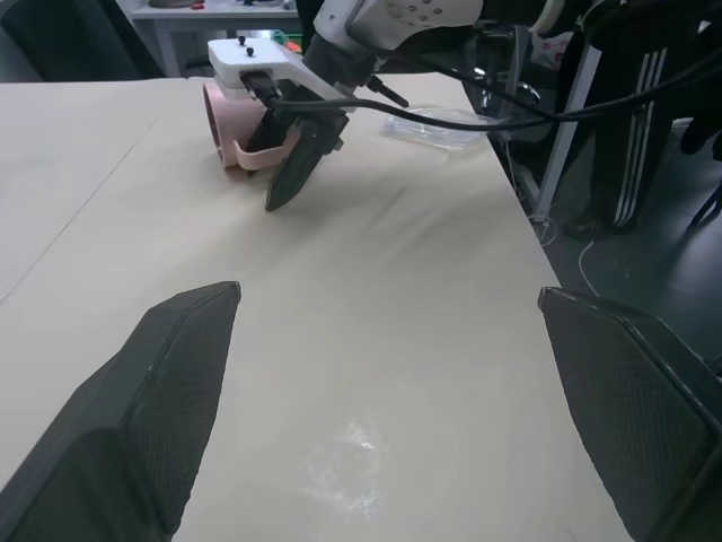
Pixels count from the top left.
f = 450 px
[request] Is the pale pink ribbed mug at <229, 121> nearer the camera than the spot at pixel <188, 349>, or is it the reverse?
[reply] the spot at pixel <188, 349>
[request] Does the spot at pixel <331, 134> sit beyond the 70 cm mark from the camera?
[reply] no
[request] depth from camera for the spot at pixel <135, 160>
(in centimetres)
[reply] ~49.8 cm
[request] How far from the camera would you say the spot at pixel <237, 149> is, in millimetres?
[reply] ~412 mm
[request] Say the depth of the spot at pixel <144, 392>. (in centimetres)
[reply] ~6.0 cm
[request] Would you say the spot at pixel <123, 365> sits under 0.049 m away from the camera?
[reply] no
